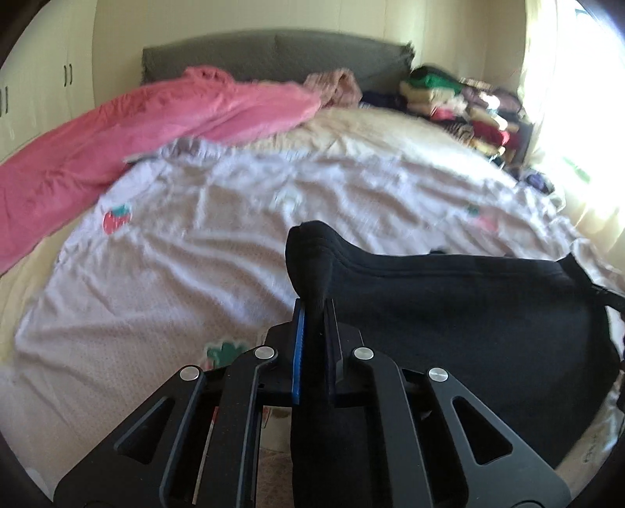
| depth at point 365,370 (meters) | 0.069 |
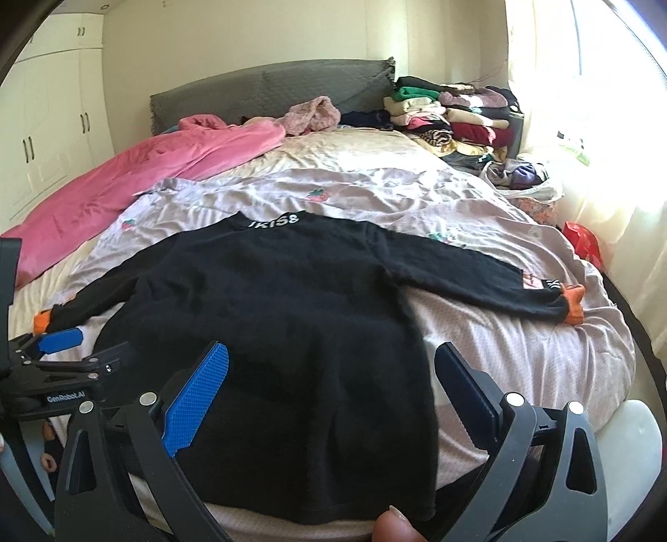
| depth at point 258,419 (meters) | 0.199 |
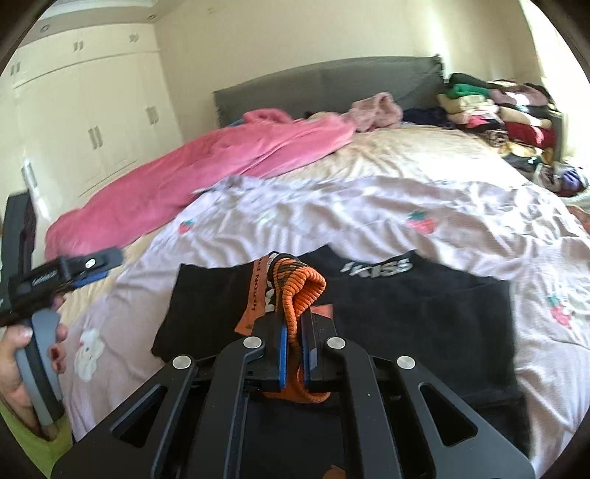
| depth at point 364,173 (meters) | 0.657 |
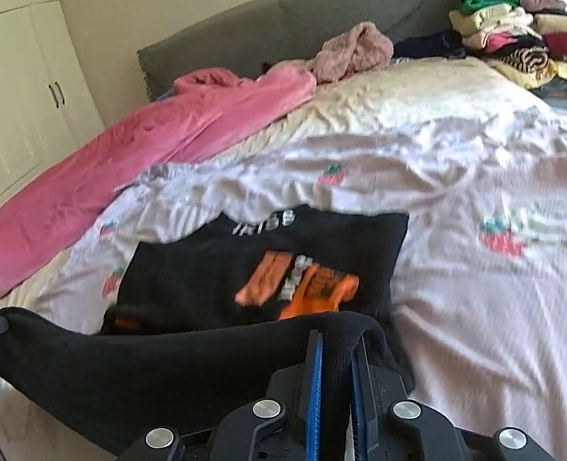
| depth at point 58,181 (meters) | 1.154 |
